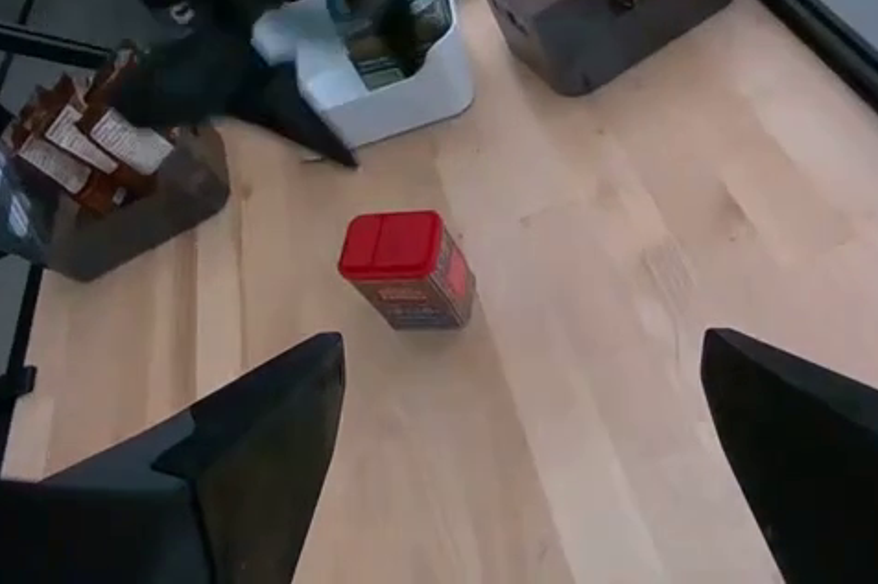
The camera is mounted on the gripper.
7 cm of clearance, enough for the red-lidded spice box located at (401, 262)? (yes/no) no
